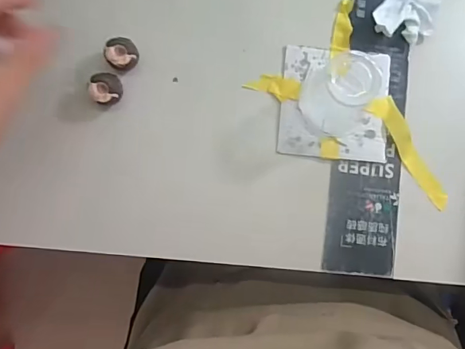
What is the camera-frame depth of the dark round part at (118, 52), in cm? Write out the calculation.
Edges: (103, 54), (139, 54)
Real size across the view ≈ 2.8 cm
Apparent size = 139 - 103 = 36 px
Focal length ≈ 440 px
Depth = focal length · real size / apparent size = 440 · 2.8 / 36 = 34.2 cm
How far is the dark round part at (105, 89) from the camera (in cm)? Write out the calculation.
Edges: (88, 89), (123, 89)
Real size across the view ≈ 2.7 cm
Apparent size = 123 - 88 = 35 px
Depth = focal length · real size / apparent size = 440 · 2.7 / 35 = 33.9 cm
